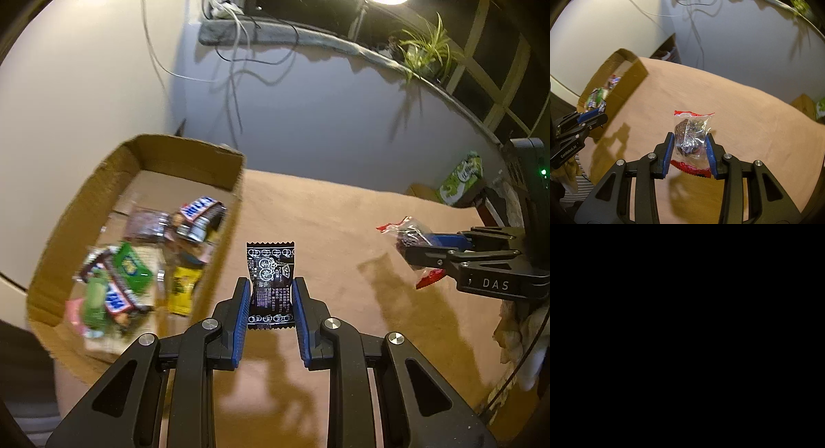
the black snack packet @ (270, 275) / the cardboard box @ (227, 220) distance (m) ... 0.07
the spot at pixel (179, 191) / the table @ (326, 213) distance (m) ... 0.19
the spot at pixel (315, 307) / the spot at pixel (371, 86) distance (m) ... 0.66
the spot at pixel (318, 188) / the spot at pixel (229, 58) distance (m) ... 0.46
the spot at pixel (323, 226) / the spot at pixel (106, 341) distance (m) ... 0.26
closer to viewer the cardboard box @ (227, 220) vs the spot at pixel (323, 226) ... cardboard box @ (227, 220)
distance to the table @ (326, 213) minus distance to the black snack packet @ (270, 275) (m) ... 0.15
